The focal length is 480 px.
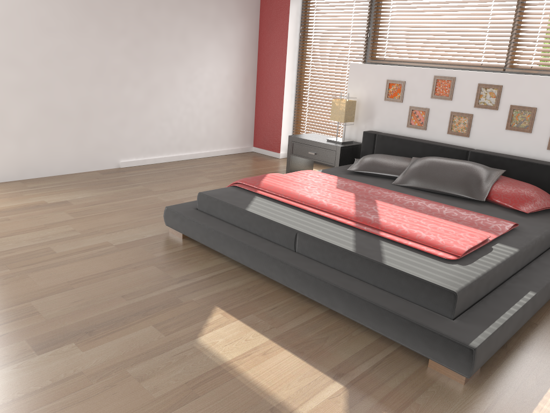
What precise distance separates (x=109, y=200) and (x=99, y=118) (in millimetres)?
1196

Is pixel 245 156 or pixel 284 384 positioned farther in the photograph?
pixel 245 156

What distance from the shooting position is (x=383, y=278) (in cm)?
227

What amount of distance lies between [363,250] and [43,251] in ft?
6.32

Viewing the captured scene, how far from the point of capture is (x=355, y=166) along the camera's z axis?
4053mm

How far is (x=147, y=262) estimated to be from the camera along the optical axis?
9.32 feet

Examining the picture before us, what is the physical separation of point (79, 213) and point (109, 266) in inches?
39.9

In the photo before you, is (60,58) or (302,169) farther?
(302,169)

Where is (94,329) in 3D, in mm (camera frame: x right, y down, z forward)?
(-810, 552, 2141)

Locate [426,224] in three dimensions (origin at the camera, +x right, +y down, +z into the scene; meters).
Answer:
(0.86, 0.10, 2.71)

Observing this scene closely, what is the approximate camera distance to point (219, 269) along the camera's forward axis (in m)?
2.81

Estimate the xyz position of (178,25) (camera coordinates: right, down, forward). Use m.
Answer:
(-1.03, -1.93, 5.08)

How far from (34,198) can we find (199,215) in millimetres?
1640

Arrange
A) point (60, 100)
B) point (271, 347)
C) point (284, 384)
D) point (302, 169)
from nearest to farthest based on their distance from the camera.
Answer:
point (284, 384)
point (271, 347)
point (60, 100)
point (302, 169)

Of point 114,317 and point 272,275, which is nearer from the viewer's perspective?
point 114,317

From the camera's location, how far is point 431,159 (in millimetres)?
3723

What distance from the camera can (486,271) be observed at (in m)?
2.26

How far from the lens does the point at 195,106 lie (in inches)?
216

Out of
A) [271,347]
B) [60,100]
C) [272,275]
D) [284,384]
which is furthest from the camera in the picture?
[60,100]

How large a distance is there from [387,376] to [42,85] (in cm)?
388

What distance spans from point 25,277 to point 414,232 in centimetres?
212

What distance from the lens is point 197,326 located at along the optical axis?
2.21 meters

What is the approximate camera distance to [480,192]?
11.2 feet
